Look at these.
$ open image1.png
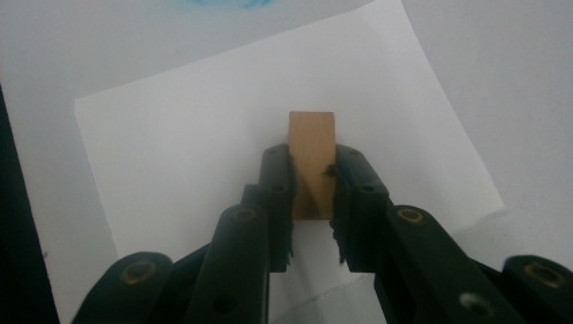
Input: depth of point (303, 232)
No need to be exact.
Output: 10 cm.
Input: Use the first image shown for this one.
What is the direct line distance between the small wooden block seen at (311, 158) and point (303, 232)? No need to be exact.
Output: 3 cm.
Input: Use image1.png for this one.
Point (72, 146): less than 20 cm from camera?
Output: Yes.
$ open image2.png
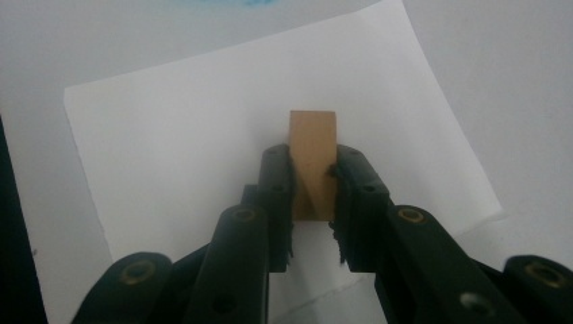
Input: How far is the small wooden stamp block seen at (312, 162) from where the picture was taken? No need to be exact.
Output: 9 cm.
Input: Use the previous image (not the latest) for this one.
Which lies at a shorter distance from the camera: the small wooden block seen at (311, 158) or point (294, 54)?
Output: The small wooden block seen at (311, 158).
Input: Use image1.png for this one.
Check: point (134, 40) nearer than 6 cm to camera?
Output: No.
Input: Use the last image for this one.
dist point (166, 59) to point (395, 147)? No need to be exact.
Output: 10 cm.
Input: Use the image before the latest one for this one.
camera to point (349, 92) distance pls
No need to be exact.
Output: 12 cm.
